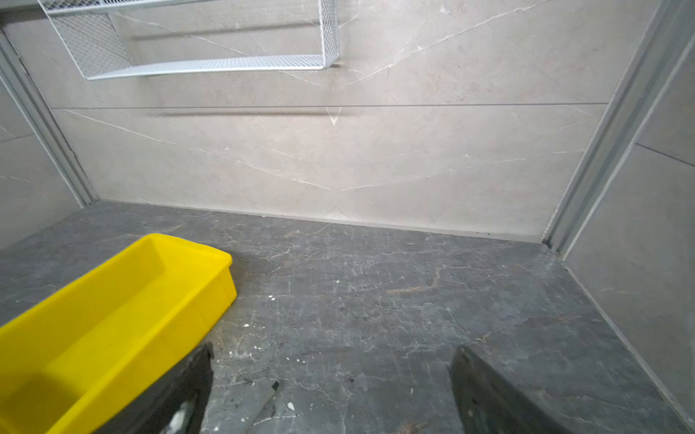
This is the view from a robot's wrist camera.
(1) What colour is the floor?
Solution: Dark grey
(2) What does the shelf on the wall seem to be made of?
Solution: It seems to be made of white-coated metal mesh.
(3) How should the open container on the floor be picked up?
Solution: Grip it firmly by the rim
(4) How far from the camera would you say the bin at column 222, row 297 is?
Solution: 35.3 cm
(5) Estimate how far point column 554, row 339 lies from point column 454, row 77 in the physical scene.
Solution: 38.4 cm
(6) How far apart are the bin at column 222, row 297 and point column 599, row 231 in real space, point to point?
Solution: 61.7 cm
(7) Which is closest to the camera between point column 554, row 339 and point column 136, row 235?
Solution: point column 554, row 339
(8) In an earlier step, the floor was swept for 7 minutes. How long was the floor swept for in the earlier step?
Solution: 7 minutes
